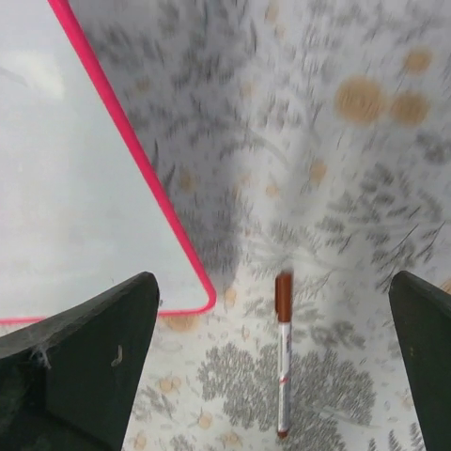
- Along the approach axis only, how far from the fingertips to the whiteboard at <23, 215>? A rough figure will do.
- roughly 3 inches
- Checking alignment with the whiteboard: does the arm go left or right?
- left
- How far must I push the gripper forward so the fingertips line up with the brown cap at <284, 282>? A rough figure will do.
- roughly 4 inches
